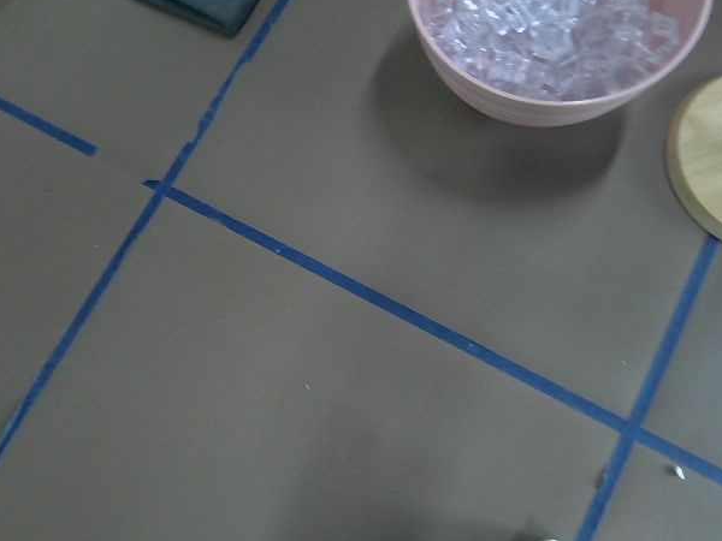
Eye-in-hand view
Query: How much is the distance from the spot at (637, 191) to the spot at (217, 259) (cm)?
Result: 32.8 centimeters
Query: Let me know the depth of the spot at (451, 140). I need it in cm.
Result: 44.6 centimeters
Query: Which is closer to where the photo was taken from, the spot at (715, 517) or the spot at (637, 191)?
Result: the spot at (715, 517)
